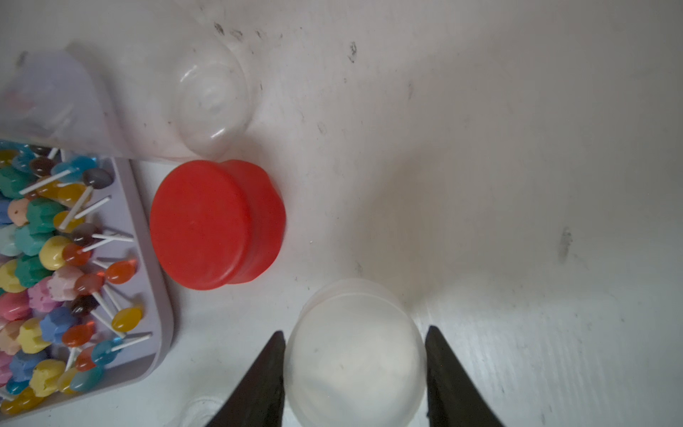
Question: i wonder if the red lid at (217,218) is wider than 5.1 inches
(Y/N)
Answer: N

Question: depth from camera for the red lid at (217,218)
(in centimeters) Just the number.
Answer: 12.4

